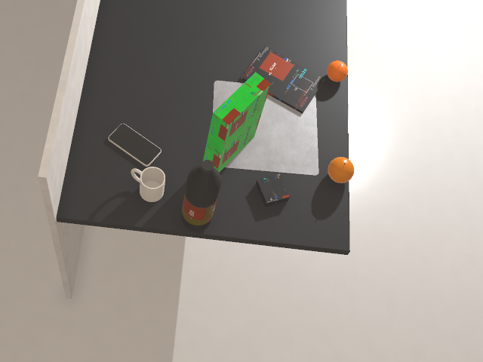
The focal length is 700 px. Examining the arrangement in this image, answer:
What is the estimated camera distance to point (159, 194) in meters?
1.980

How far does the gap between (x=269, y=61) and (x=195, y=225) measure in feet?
2.135

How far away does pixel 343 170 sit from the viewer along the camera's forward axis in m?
2.071

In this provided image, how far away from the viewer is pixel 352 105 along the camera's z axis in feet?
10.262

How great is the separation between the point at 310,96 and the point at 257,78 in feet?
1.257

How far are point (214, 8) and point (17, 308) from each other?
126.0 cm

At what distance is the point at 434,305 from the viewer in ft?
9.001

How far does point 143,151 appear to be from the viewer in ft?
6.790

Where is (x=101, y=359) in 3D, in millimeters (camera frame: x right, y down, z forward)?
(-490, 625, 2463)

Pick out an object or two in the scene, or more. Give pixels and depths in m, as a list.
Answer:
- phone (134,145): 2.076 m
- mug (150,183): 2.030 m

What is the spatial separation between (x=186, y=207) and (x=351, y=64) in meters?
1.612

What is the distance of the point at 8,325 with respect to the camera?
97.23 inches

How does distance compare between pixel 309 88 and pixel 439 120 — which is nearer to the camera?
pixel 309 88

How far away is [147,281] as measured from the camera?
103.04 inches

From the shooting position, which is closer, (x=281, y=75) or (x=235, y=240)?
(x=235, y=240)

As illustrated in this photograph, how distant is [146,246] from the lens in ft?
8.795

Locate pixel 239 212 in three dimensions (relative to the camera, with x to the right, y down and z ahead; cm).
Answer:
(-0.5, 9.1, 203.5)

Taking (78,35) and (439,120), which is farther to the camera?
(439,120)
